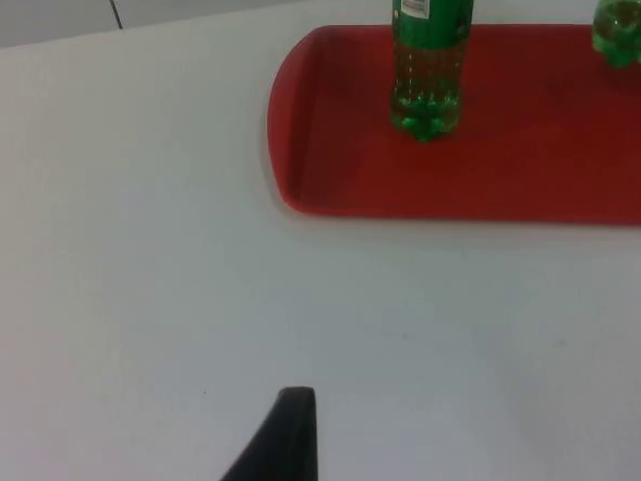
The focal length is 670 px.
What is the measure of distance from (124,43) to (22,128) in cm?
14.8

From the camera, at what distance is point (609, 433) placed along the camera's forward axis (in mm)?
403

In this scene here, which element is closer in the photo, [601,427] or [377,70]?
[601,427]

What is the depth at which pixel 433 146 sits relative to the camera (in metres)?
0.57

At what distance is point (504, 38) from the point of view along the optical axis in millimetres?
661

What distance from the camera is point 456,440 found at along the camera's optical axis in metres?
0.41

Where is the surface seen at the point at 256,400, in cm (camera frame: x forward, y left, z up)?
(43.0, 4.1, -10.3)

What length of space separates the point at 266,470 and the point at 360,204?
1.479 ft

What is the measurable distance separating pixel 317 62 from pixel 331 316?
28.7 centimetres

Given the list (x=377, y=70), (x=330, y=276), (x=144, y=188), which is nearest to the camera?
(x=330, y=276)

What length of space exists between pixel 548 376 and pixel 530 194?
0.525 feet

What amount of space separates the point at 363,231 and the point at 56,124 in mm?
311

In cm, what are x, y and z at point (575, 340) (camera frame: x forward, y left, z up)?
(44.5, -17.0, -6.7)

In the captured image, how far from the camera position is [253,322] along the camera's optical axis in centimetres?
47.0

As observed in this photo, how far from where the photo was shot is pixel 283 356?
450 mm

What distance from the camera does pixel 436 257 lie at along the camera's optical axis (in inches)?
19.57

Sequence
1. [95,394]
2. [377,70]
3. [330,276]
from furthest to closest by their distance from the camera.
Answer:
[377,70] → [330,276] → [95,394]

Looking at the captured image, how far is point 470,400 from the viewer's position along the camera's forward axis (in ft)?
1.38

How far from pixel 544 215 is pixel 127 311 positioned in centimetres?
32.0

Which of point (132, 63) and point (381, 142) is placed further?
point (132, 63)

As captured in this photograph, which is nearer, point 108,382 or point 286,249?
point 108,382

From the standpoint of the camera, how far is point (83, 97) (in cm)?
64.9

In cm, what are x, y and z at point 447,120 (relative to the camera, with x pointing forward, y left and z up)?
(56.7, -10.8, 10.2)
